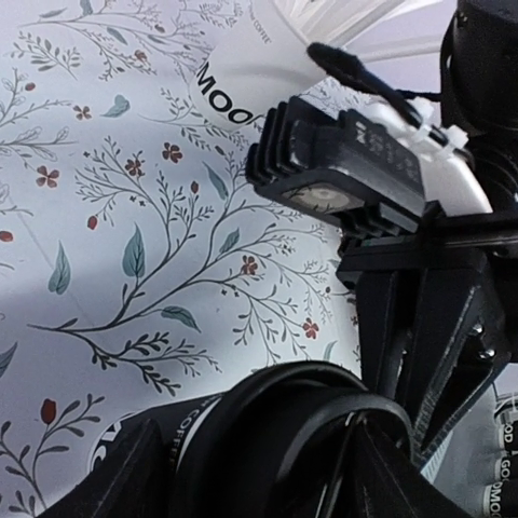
Prompt: Is the fingertip distance to the white paper cup near (260, 65) shorter than 12 centimeters? True or false?
Response: False

